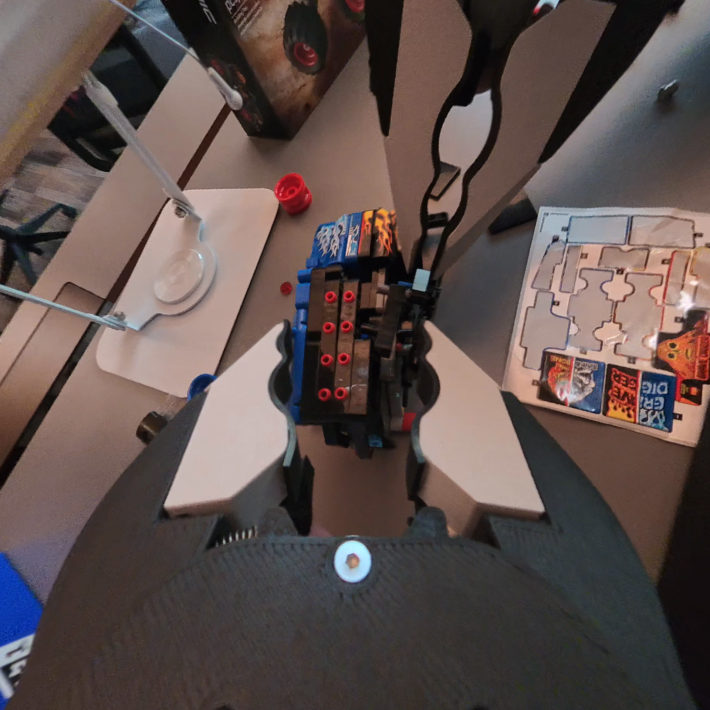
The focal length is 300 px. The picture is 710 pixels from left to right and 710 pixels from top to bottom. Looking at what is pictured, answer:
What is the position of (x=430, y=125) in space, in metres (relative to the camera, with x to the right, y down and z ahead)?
(0.029, -0.090, 0.117)

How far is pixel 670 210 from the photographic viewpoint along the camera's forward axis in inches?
7.47

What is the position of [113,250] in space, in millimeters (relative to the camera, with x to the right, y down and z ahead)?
(-305, -132, 376)

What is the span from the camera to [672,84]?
0.676 ft

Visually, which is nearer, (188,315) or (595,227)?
(595,227)

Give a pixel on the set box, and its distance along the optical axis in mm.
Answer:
(276, 57), 276 mm

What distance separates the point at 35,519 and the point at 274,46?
1.627ft

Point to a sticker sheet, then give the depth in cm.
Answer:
[614,307], 18.6 cm

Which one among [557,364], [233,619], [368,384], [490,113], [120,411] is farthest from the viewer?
[120,411]

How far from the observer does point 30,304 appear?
0.400 metres

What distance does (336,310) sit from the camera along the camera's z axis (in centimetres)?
14.4

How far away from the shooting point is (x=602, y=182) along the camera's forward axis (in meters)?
0.210

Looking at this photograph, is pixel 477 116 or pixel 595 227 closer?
pixel 595 227

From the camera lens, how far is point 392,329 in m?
0.137

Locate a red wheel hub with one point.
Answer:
(293,192)

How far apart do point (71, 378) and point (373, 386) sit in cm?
37.3

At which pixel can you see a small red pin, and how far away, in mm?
(285, 287), 270 mm

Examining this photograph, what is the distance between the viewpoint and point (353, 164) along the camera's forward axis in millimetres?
290

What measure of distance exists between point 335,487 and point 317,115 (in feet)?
1.232

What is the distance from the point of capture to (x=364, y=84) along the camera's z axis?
12.50 inches

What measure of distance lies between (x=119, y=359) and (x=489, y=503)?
36.8 centimetres
